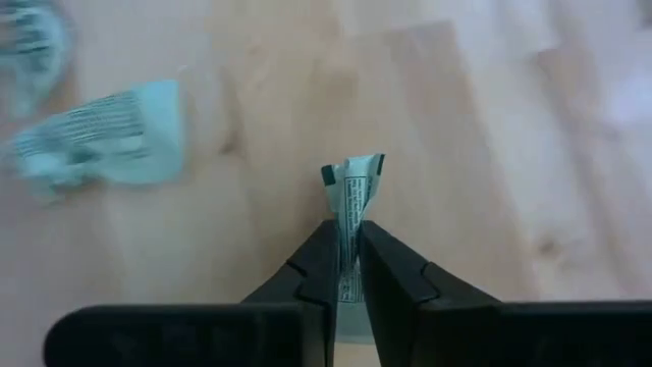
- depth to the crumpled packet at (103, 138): 99 millimetres
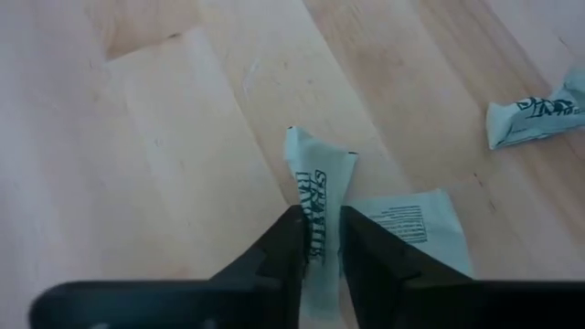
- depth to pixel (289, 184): 115 millimetres
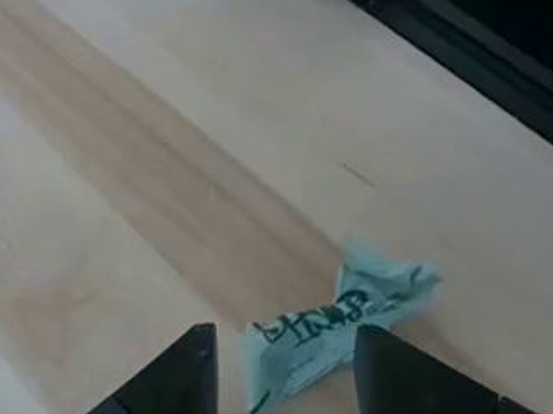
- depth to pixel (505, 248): 144 millimetres
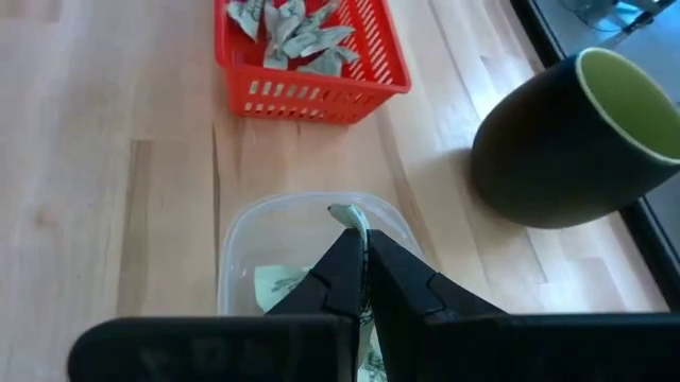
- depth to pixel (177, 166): 196 millimetres
